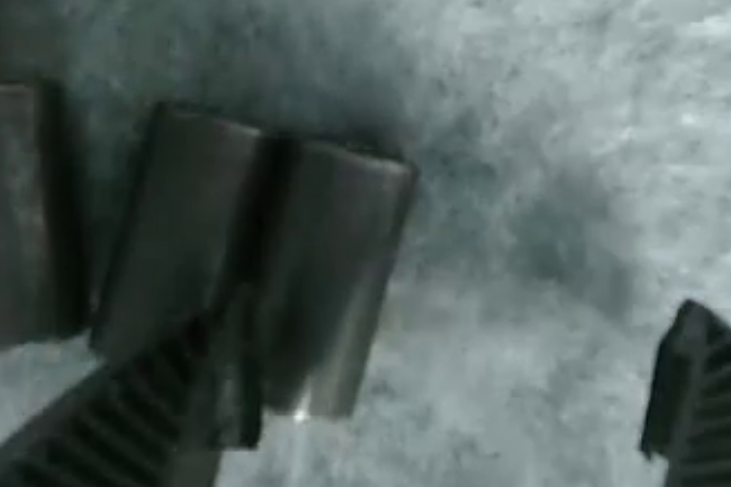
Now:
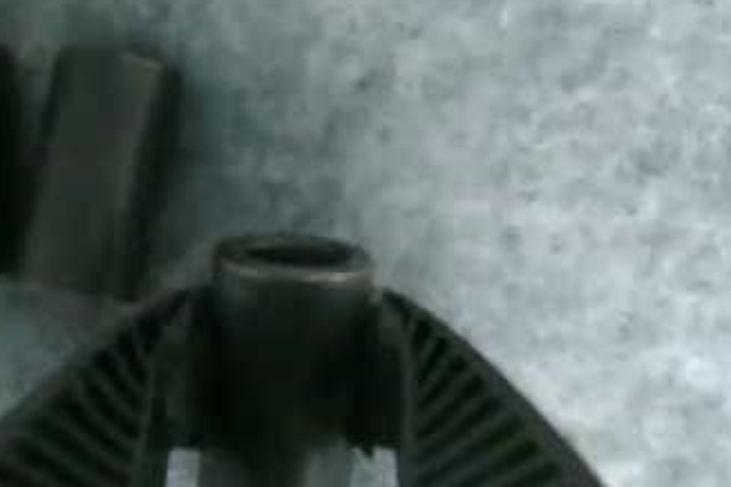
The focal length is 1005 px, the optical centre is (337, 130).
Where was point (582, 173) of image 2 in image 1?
[684, 206]
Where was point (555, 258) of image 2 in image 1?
[660, 290]
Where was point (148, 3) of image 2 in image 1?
[212, 25]
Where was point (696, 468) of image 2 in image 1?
out of view
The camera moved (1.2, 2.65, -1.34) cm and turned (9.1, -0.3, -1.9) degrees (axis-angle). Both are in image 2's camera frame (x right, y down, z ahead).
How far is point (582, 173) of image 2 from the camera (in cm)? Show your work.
Match in image 1: (684, 206)
Lens distortion: small
With the camera's turn undone = (684, 206) rotated by (-9.1, 0.3, 1.9) degrees = (694, 382)
Shift in y = 382 - 173 = 209 px
Pixels from centre = 382 - 130 = 252 px
Depth = (focal length * move down - pixels from centre * move ahead) / shift = (1005 * 2.65 - 252 * (-1.34)) / 209 = (2663.25 - (-337.68)) / 209 = 3000.93 / 209 = 14.4 cm
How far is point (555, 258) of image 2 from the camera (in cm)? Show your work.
Match in image 1: (660, 290)
Lens distortion: small
With the camera's turn undone = (660, 290) rotated by (-9.1, 0.3, 1.9) degrees = (671, 471)
Shift in y = 471 - 258 = 213 px
Pixels from centre = 471 - 130 = 341 px
Depth = (focal length * move down - pixels from centre * move ahead) / shift = (1005 * 2.65 - 341 * (-1.34)) / 213 = (2663.25 - (-456.94)) / 213 = 3120.19 / 213 = 14.6 cm
